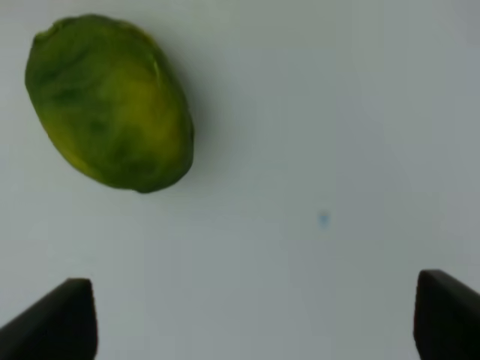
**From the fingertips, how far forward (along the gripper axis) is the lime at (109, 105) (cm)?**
7 centimetres.

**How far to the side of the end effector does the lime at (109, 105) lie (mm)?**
For the lime at (109, 105): 54 millimetres to the left.

